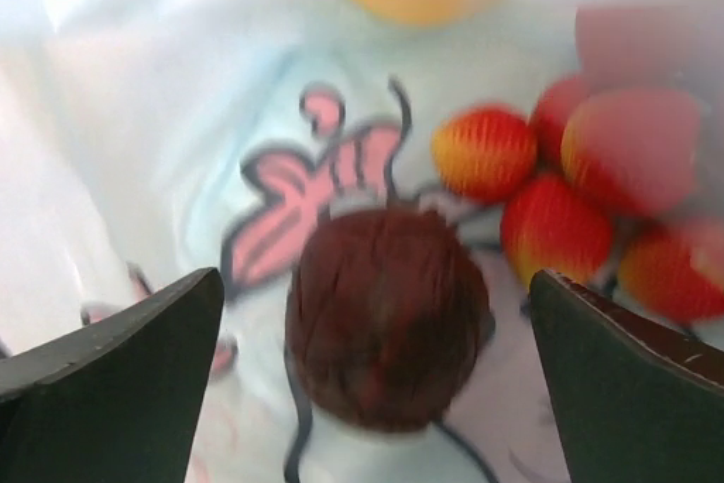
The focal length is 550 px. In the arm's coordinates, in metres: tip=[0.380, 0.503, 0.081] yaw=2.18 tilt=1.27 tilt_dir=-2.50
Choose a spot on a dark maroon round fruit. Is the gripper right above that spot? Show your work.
Dark maroon round fruit: pixel (387, 317)
Where the gripper would land: (377, 288)
Offset right in the picture ≈ 0.003 m
Offset up in the picture ≈ -0.008 m
Picture right, in the arm's axes = (cos(yaw), sin(yaw)) = (cos(2.18), sin(2.18)) = (-0.572, 0.820)
Picture up, in the arm's axes = (-sin(yaw), cos(yaw)) = (-0.820, -0.572)
Move = offset right × picture right + offset up × picture up = 0.003 × (-0.572, 0.820) + (-0.008) × (-0.820, -0.572) = (0.005, 0.007) m
Target = tip + move = (0.380, 0.503) + (0.005, 0.007) = (0.385, 0.510) m
Distance to move = √(0.005² + 0.007²) = 0.009 m
Lined up (within 0.02 m)? 0.009 < 0.02, so yes
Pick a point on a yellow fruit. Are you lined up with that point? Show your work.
Yellow fruit: pixel (428, 4)
Where the gripper would land: (377, 288)
Offset right in the picture ≈ 0.018 m
Offset up in the picture ≈ 0.139 m
Picture right, in the arm's axes = (cos(yaw), sin(yaw)) = (cos(2.18), sin(2.18)) = (-0.572, 0.820)
Picture up, in the arm's axes = (-sin(yaw), cos(yaw)) = (-0.820, -0.572)
Move = offset right × picture right + offset up × picture up = 0.018 × (-0.572, 0.820) + 0.139 × (-0.820, -0.572) = (-0.124, -0.065) m
Target = tip + move = (0.380, 0.503) + (-0.124, -0.065) = (0.256, 0.438) m
Distance to move = √((-0.124)² + (-0.065)²) = 0.140 m
Lined up (within 0.02 m)? 0.140 ≥ 0.02, so no
